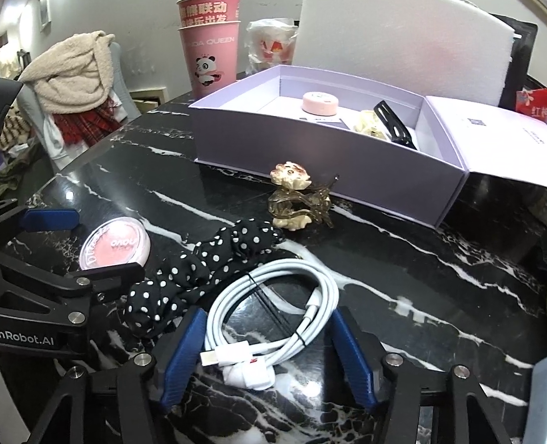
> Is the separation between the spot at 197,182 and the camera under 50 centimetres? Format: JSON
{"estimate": true}
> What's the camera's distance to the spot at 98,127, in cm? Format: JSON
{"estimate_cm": 66.7}
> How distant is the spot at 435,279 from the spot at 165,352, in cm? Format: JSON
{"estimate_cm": 16.2}
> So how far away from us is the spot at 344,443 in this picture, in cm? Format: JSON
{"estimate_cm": 7.5}
